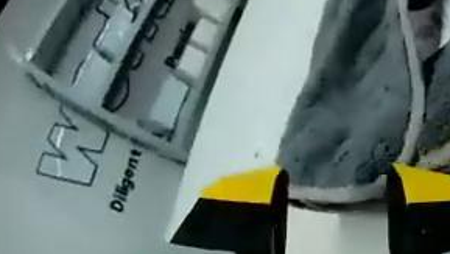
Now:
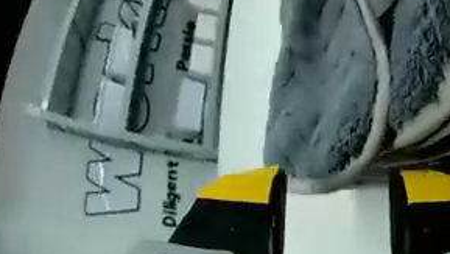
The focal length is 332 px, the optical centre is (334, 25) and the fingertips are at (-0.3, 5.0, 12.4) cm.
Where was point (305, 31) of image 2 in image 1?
[344, 61]
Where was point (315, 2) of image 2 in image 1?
[356, 38]
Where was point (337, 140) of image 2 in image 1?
[370, 157]
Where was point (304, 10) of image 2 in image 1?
[346, 42]
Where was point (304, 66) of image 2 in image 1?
[337, 90]
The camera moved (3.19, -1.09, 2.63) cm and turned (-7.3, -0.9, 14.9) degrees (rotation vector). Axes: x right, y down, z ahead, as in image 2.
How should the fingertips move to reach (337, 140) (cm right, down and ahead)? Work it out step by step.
Match in image 1: (370, 157)
Lens distortion: too large to triangulate
Depth by eye ~ 11.2 cm
Right of the camera ~ 0.1 cm
Down from the camera ~ 4.1 cm
From the fingertips = (right, down, depth) - fingertips = (0.1, 4.1, 11.2) - (-0.3, 5.0, 12.4) = (0.4, -0.9, -1.2) cm
Between the fingers? yes
